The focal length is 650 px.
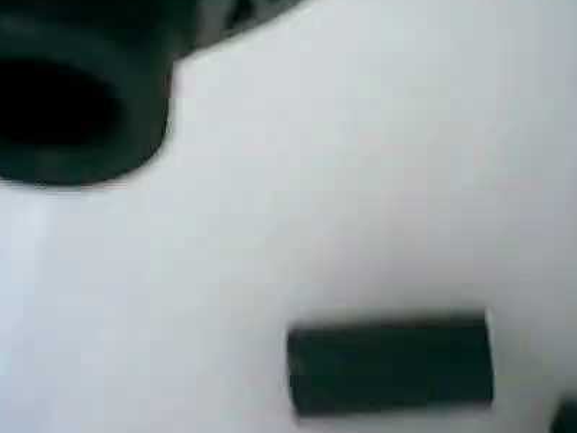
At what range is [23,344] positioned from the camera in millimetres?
257

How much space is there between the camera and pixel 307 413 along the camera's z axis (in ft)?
0.800

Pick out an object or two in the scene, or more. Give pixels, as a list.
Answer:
- sleeve (29,100)

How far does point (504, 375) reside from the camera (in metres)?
0.266

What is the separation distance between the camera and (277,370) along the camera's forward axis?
26.1cm

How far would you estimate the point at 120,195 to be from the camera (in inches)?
10.66

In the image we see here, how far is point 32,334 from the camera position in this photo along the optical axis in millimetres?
258

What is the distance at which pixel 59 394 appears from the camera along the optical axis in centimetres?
25.4
